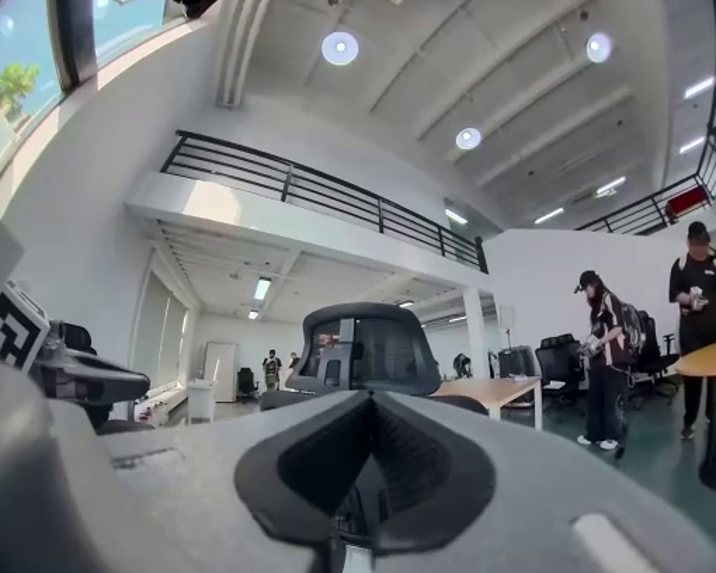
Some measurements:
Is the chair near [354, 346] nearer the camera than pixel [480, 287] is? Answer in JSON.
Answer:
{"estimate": true}
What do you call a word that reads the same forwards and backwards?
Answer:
A palindrome
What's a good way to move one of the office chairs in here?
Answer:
Hold it firmly by the backrest and push it slowly, keeping clear of the people and tables.
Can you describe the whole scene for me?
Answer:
This is a wide, curved view of a bright indoor space with white walls, a high ceiling and an upper level edged with black railings. Dark office chairs and tables stand around the floor, and a few people are in the room. Two people in dark clothes and caps stand on the right, while others are farther back.
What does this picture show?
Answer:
It shows a fisheye view of a large white room with office chairs, tables, a railed upper level and several people.
